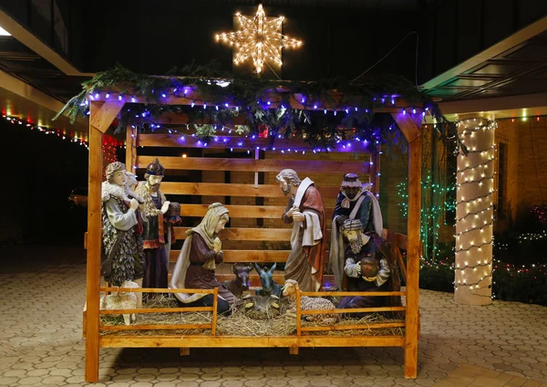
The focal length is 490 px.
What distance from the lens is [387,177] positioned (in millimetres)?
12109

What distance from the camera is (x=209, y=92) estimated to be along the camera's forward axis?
181 inches

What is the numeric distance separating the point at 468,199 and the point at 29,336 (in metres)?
6.74

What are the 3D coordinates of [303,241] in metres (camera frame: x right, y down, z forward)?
(0.34, 0.56, 5.65)

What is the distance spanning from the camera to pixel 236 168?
22.5 ft

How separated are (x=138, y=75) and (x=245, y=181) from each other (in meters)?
7.37

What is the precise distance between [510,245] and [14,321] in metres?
11.2

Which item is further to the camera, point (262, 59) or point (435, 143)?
point (435, 143)

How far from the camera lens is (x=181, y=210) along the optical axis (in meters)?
6.81

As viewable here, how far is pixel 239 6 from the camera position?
739 centimetres

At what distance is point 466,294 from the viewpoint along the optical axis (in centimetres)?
798

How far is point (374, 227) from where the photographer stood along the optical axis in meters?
5.66

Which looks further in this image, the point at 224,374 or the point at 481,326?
the point at 481,326

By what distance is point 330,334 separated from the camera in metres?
4.82

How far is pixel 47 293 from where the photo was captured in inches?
325

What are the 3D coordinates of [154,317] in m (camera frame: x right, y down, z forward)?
(-1.29, 1.34, 5.27)

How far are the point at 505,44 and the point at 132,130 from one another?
4.64 m

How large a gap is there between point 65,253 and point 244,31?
29.3ft

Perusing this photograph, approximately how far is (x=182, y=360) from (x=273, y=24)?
15.5 feet

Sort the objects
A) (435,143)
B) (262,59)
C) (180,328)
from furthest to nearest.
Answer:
1. (435,143)
2. (262,59)
3. (180,328)

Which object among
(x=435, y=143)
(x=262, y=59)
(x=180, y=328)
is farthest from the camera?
(x=435, y=143)

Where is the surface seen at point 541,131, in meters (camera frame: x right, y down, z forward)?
(7.87, -1.80, 14.22)

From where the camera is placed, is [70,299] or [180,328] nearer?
[180,328]
